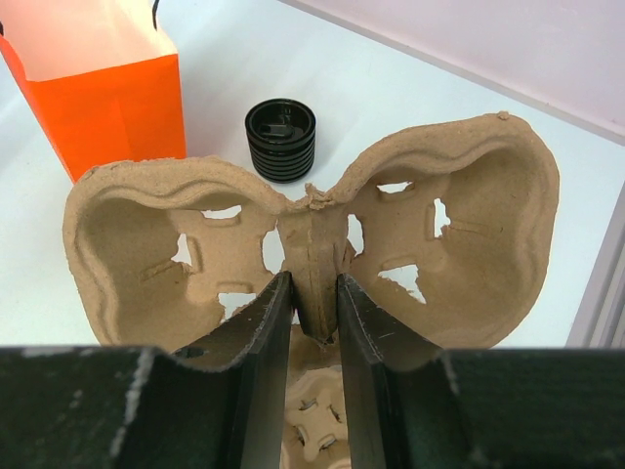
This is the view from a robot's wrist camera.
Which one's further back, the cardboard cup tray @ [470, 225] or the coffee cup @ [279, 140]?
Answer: The coffee cup.
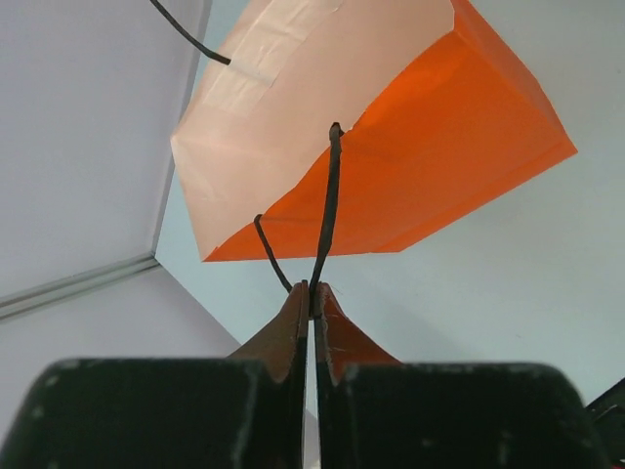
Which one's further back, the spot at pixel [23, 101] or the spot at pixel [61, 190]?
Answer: The spot at pixel [61, 190].
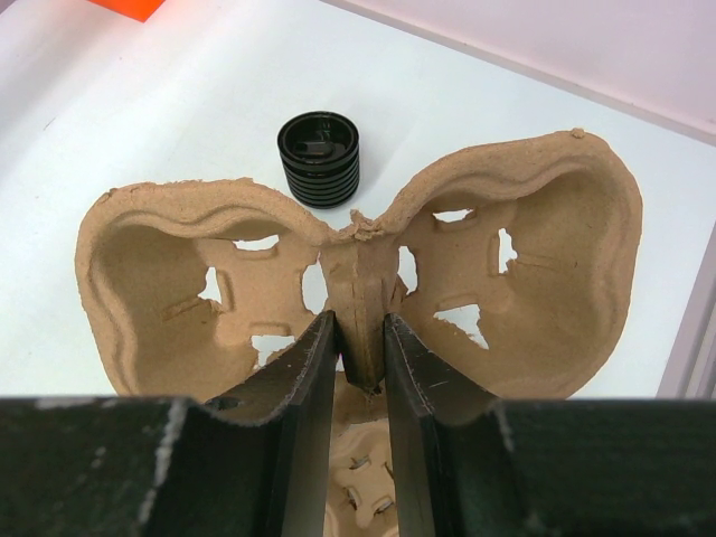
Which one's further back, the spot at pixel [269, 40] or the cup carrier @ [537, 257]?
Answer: The spot at pixel [269, 40].
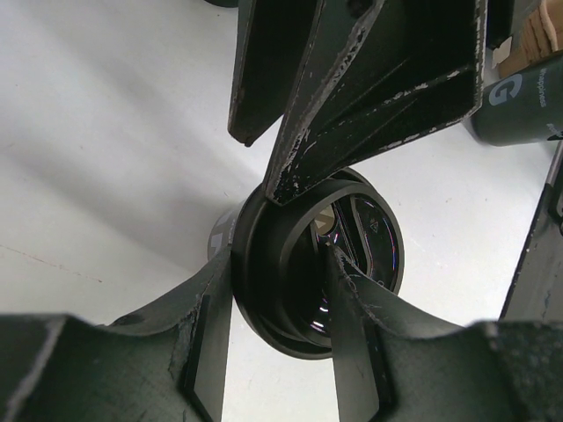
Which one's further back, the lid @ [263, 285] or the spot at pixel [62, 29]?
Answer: The spot at pixel [62, 29].
